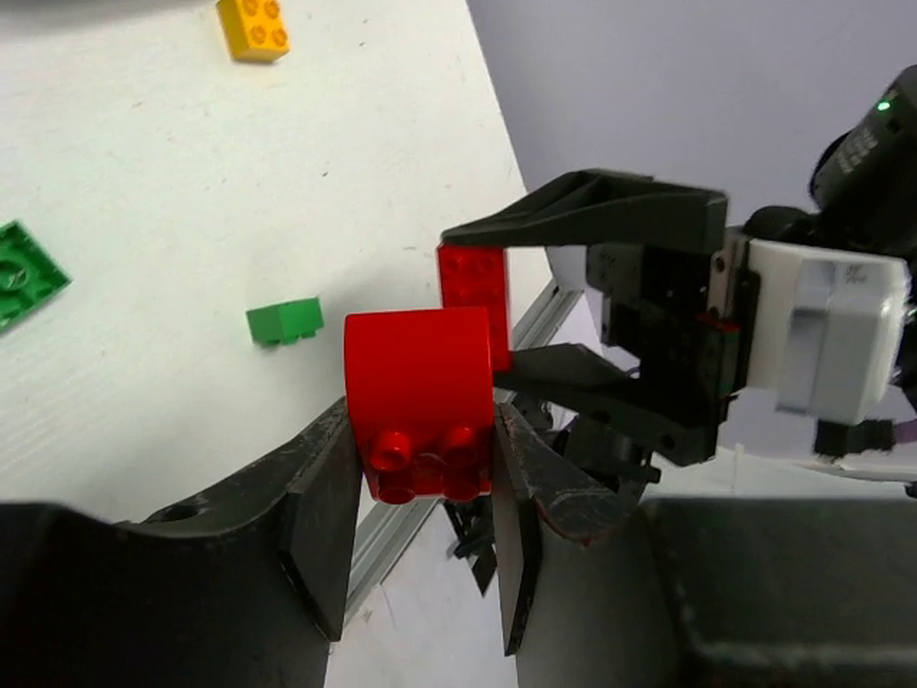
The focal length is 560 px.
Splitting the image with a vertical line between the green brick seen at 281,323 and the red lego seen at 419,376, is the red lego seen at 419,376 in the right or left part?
right
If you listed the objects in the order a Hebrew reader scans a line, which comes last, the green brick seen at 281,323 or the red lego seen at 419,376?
the green brick
